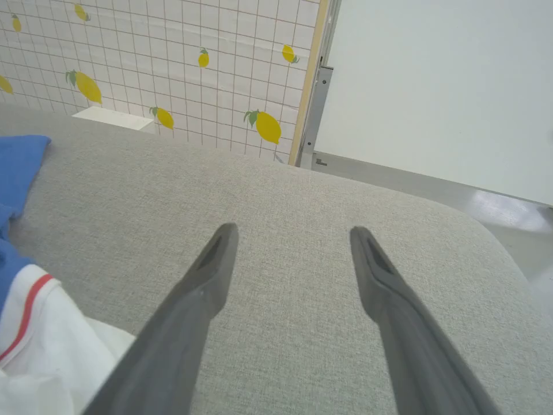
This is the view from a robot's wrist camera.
### What depth does the camera see pixel (93,342) at? I need it in cm. Roughly is fine.
16 centimetres

### What depth does the camera see pixel (409,38) at? I need it in cm. Roughly is fine.
82 centimetres

### What depth does the camera see pixel (494,286) at? I need it in cm. Roughly is fine.
26 centimetres

### What depth does the camera see pixel (302,368) at? I need it in cm. Roughly is fine.
18 centimetres

### What depth does the camera see pixel (127,229) at? I need it in cm. Roughly is fine.
24 centimetres

### What depth does the camera see pixel (49,23) at? I need it in cm. Roughly is fine.
80 centimetres

